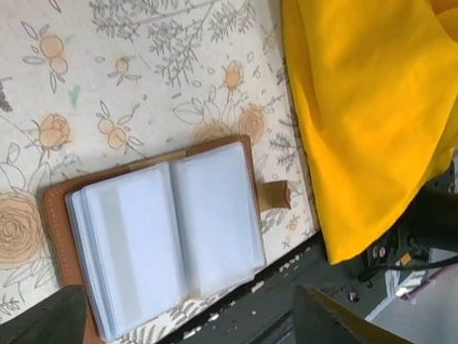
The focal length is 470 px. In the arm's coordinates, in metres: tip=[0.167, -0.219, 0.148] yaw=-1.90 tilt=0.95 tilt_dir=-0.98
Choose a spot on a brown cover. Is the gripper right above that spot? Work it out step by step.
Brown cover: pixel (53, 195)
Spot straight below the gripper: (30, 231)
Error right in the picture ~ 0.011 m
Error up in the picture ~ 0.018 m
Picture right, in the arm's axes = (cos(yaw), sin(yaw)) = (cos(-1.90), sin(-1.90)) = (-0.323, -0.946)
Picture up, in the arm's axes = (-sin(yaw), cos(yaw)) = (0.946, -0.323)
Move = error right * picture right + error up * picture up = 0.011 * (-0.323, -0.946) + 0.018 * (0.946, -0.323) = (0.013, -0.016) m
Goal = tip + move = (0.167, -0.219) + (0.013, -0.016) = (0.180, -0.235) m
Distance to move = sqrt(0.013**2 + (-0.016)**2) = 0.021 m
Lined up (within 0.02 m)? 0.021 >= 0.02, so no
